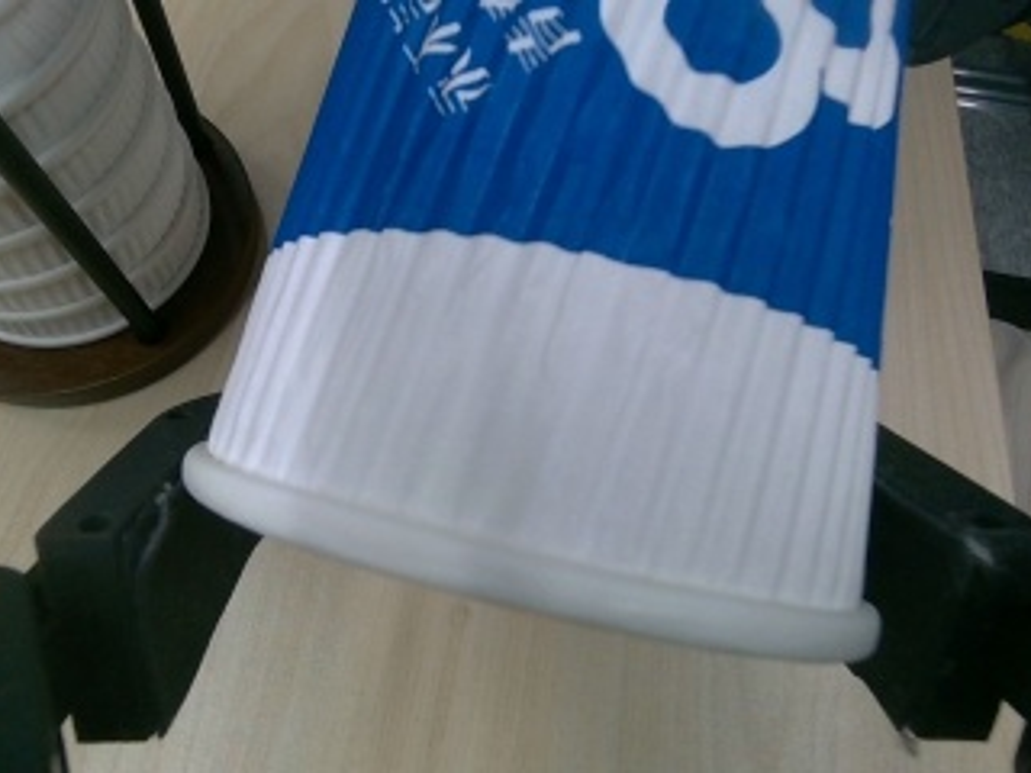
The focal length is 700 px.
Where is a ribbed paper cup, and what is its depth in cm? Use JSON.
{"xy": [546, 417], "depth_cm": 5.9}
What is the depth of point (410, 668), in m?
0.172
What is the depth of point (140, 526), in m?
0.069
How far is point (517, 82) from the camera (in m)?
0.061
